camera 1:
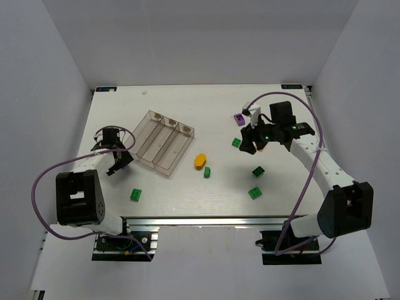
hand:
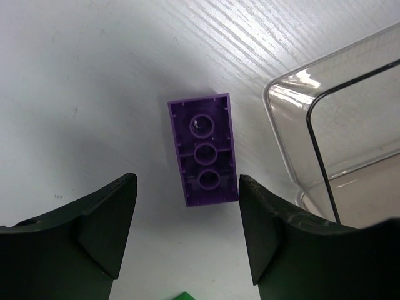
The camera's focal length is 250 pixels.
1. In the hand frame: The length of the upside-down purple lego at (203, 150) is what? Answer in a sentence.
I'd put the upside-down purple lego at (203, 150) at 62 millimeters.
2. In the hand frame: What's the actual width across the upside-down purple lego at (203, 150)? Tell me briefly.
The upside-down purple lego at (203, 150): about 32 millimeters.
